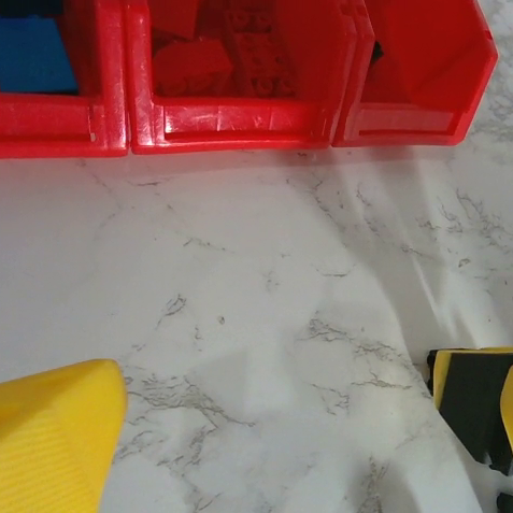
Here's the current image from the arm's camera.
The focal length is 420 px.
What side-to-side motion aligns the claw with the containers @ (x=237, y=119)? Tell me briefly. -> Around 43 mm left.
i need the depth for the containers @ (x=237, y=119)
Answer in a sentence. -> It's about 229 mm away.
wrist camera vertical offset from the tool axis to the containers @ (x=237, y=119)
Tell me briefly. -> 23 mm up.
